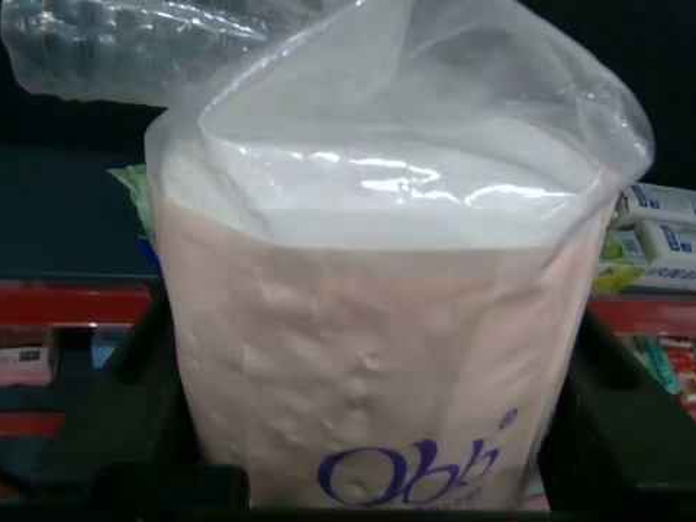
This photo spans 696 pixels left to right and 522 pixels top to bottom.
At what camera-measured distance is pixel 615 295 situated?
441mm

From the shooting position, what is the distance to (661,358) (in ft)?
3.047

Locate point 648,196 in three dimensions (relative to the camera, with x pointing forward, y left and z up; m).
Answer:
(0.456, -0.275, 0.059)

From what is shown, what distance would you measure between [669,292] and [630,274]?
0.212 ft

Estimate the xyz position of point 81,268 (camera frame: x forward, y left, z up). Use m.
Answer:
(0.362, 0.210, -0.007)

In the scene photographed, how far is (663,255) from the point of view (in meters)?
0.421

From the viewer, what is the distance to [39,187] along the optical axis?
1.283ft

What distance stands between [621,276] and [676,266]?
0.166 ft

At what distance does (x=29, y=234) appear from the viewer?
1.209 ft

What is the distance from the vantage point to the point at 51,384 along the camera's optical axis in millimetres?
692

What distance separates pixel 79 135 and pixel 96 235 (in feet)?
0.363

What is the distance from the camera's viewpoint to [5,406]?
672mm

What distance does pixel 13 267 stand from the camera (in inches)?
13.83

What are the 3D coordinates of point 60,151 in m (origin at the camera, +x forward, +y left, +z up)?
(0.413, 0.259, 0.098)

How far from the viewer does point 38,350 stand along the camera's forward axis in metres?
0.687

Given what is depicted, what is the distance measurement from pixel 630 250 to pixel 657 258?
0.025 meters
